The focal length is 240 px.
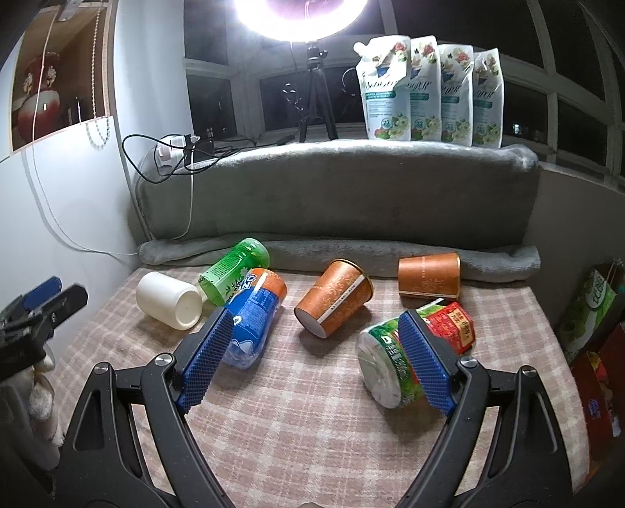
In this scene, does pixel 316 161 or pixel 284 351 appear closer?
pixel 284 351

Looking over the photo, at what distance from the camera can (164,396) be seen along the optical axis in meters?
0.052

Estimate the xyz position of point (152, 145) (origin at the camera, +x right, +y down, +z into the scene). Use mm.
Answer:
(-450, -285, 519)

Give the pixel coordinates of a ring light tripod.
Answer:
[316,63]

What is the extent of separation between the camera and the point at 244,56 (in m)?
0.837

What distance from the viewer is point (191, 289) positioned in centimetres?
30.2

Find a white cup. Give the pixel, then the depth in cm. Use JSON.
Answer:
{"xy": [168, 300], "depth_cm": 27.7}

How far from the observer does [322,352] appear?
262 mm

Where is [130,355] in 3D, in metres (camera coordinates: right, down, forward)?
(-0.270, 0.158, 0.251)

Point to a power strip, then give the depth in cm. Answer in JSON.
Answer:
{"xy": [175, 152], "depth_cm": 41.3}

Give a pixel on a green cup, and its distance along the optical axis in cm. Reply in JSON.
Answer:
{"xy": [233, 271], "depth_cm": 34.1}

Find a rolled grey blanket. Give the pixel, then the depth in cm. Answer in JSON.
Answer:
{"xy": [391, 249], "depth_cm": 35.1}

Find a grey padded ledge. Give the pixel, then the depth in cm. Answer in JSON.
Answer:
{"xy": [351, 187], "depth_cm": 35.4}

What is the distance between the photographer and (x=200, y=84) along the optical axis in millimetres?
714

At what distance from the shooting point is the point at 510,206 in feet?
0.954

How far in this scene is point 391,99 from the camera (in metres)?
0.357

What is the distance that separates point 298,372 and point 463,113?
1.635 ft

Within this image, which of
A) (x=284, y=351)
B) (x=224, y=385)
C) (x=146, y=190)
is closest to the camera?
(x=224, y=385)

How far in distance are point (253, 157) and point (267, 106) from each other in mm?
858

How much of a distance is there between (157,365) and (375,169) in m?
0.341

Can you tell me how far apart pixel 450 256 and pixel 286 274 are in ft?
0.845

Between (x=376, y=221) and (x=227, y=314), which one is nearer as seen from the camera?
(x=227, y=314)

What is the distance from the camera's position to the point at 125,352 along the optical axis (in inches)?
9.99
